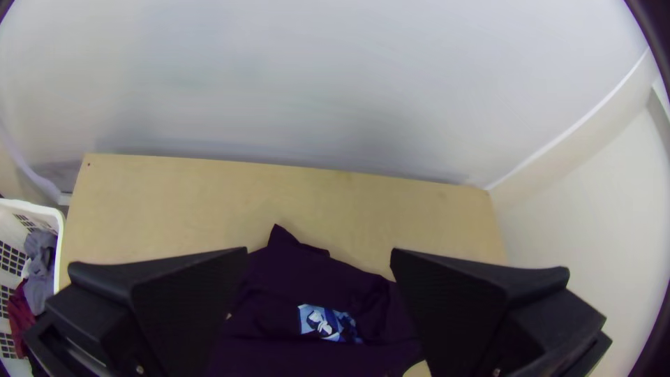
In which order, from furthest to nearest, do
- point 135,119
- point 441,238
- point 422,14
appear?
point 441,238 → point 135,119 → point 422,14

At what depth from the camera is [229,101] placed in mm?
414

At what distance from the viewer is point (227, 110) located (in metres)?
0.432

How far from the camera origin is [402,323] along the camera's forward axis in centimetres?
36.7

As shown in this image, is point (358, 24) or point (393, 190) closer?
point (358, 24)

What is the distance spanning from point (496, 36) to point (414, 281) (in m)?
0.487

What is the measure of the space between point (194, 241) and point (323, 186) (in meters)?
0.278

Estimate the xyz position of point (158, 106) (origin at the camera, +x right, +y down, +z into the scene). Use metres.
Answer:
(-0.314, -0.171, 0.378)

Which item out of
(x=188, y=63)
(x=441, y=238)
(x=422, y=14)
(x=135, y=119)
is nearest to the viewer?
(x=422, y=14)

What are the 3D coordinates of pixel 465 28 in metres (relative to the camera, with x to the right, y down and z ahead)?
(0.254, -0.285, 0.285)

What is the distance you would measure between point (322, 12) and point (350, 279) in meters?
0.420

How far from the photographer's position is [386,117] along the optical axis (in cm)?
50.5

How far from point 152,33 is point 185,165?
259 mm

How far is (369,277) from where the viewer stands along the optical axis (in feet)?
1.344

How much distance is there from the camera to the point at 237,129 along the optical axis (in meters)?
0.483

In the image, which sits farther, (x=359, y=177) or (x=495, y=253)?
(x=495, y=253)

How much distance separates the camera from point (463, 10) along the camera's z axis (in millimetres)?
253

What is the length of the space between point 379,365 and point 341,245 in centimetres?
23.9

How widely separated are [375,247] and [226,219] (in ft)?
0.972

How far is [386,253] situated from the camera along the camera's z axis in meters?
0.480

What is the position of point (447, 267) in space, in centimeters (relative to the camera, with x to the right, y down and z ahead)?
(4.1, 2.4, 6.6)

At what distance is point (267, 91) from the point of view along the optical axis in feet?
1.339

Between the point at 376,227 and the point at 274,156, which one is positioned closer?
the point at 376,227
